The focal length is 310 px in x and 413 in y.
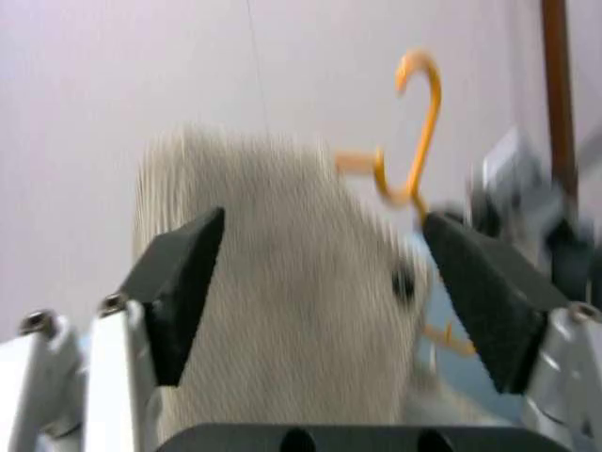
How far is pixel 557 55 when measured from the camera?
87.4 cm

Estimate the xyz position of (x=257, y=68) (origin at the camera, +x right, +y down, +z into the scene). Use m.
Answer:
(-0.107, -0.319, 0.808)

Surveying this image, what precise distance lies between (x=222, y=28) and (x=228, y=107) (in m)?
0.148

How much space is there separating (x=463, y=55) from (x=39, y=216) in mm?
1184

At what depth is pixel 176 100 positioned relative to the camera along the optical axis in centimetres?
78.7

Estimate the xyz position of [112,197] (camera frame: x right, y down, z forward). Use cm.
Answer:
(-47.7, -6.0, 78.0)

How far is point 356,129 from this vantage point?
85.4 centimetres

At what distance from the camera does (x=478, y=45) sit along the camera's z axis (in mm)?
876

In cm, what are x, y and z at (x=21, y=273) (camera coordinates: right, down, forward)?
(-67.9, 8.3, 74.2)

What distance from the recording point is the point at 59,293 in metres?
0.777

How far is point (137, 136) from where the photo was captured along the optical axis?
2.466 ft

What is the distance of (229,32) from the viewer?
0.792 metres

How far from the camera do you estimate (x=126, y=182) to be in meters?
0.769

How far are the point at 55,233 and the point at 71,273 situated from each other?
0.280 ft

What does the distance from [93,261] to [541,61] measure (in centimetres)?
134.2

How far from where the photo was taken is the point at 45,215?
0.757 metres

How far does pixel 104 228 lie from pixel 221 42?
0.469 meters

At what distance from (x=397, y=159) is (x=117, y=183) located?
2.475 ft
